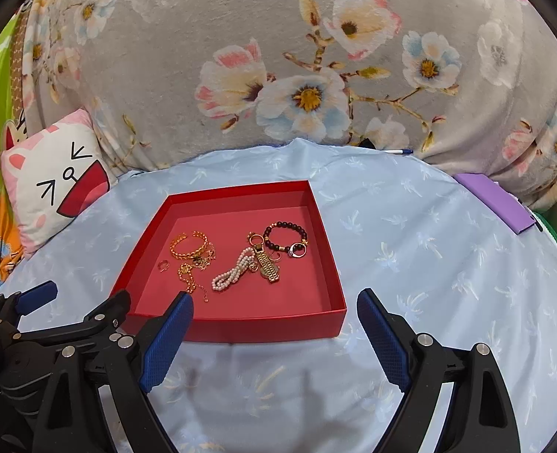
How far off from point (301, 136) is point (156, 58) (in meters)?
0.41

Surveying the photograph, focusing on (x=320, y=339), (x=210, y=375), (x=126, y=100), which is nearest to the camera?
(x=210, y=375)

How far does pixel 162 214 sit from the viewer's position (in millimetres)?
336

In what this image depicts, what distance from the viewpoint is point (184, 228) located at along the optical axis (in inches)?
14.31

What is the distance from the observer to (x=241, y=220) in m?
0.37

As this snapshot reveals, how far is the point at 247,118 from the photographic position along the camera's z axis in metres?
0.51

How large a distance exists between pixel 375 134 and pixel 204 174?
43.1 centimetres

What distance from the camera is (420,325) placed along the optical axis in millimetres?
193

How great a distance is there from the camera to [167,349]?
0.249 feet

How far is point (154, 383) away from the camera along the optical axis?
0.192 ft

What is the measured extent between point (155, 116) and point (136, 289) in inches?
18.14

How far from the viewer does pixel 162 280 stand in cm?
27.3

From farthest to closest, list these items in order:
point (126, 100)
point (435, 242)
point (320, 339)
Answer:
point (126, 100)
point (435, 242)
point (320, 339)

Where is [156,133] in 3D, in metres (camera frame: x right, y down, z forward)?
(-0.327, -0.254, 0.521)

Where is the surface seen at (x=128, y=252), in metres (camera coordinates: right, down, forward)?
(-0.251, 0.043, 0.324)

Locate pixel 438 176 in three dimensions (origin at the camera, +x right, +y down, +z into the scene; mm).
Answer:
(388, -124, 449)

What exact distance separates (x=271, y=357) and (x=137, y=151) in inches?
25.46

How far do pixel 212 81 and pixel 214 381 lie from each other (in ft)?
1.80

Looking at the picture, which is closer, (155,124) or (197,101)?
(197,101)

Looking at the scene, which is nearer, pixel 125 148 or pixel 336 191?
pixel 336 191

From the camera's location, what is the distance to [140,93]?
0.43 m

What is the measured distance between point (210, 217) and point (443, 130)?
59.5 centimetres

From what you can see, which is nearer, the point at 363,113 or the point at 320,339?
the point at 320,339
